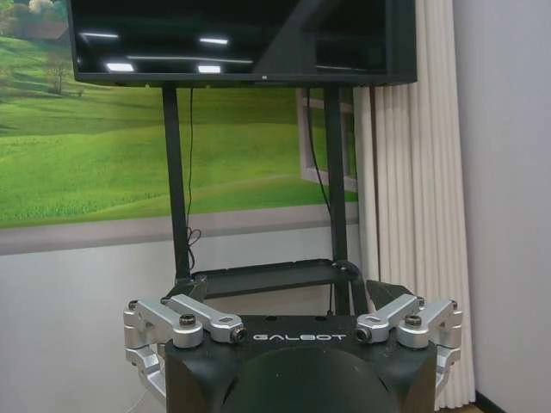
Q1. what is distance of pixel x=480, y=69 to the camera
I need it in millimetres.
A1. 1081mm

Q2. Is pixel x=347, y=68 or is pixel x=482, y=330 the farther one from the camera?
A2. pixel x=482, y=330

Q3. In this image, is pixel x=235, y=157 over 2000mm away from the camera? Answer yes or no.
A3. no

